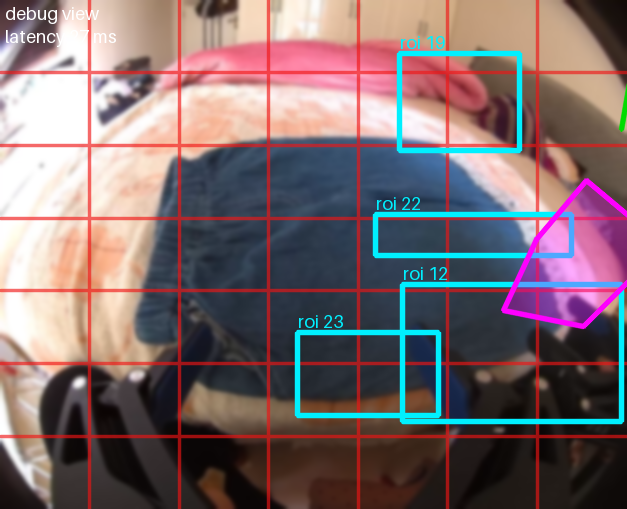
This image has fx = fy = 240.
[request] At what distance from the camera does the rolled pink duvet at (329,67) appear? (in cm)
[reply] Estimated at 66.6 cm.
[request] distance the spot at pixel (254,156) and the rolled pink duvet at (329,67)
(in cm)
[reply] I get 71.2 cm.
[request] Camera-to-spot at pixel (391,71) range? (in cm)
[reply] Approximately 72.7 cm.
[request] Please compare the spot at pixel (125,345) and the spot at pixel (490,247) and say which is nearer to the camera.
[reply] The spot at pixel (125,345), I think.
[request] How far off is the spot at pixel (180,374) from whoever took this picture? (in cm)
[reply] 7.3 cm from the camera.
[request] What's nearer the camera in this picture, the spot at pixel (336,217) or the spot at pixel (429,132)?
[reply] Going with the spot at pixel (336,217).
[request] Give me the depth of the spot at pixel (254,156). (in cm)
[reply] 26.3 cm, roughly.
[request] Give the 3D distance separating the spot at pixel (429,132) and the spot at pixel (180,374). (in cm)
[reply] I'd say 64.3 cm.
